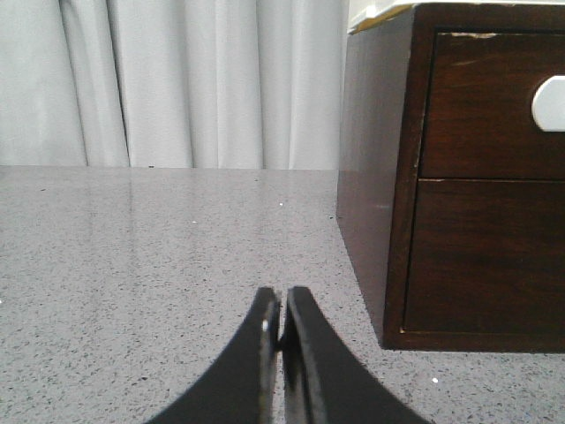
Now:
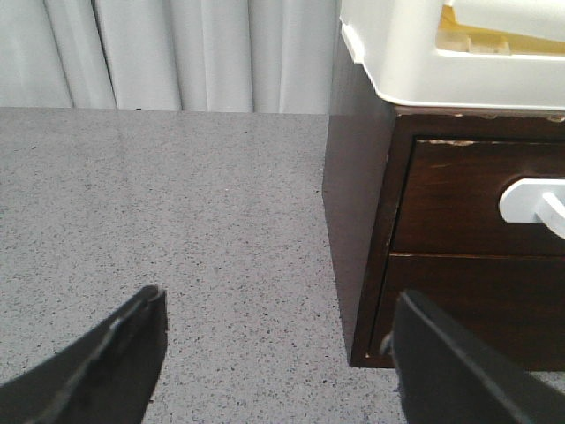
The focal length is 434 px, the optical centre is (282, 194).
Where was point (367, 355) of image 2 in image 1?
[402, 330]
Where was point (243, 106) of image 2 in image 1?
[253, 164]
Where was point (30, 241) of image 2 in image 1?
[26, 252]
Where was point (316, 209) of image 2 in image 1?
[331, 230]
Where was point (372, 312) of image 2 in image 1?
[404, 261]
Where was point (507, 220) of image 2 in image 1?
[543, 128]
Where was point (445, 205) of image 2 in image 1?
[474, 112]
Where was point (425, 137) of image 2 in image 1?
[445, 29]
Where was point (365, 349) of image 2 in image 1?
[399, 320]
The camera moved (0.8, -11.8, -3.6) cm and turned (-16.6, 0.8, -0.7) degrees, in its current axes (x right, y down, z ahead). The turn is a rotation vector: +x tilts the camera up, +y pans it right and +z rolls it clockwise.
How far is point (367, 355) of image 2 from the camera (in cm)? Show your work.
Match in image 1: (402, 330)
Lens distortion: small
With the camera's turn undone = (402, 330) rotated by (16.6, -0.8, 0.7) degrees = (389, 201)
Parallax in y = 201 - 355 = -154 px
Pixels from centre = 201 - 194 = 7 px
Depth = (focal length × move down - pixels from centre × move ahead) / parallax = (434 × (-11.8) - 7 × (-3.6)) / (-154) = (-5121.2 - (-25.2)) / (-154) = -5096 / (-154) = 33.1 cm
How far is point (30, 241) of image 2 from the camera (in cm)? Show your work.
Match in image 1: (26, 252)
Lens distortion: small
With the camera's turn undone = (26, 252) rotated by (16.6, -0.8, 0.7) degrees = (17, 122)
Parallax in y = 122 - 241 = -119 px
Pixels from centre = 122 - 194 = -72 px
Depth = (focal length × move down - pixels from centre × move ahead) / parallax = (434 × (-11.8) - (-72) × (-3.6)) / (-119) = (-5121.2 - 259.2) / (-119) = -5380.4 / (-119) = 45.2 cm
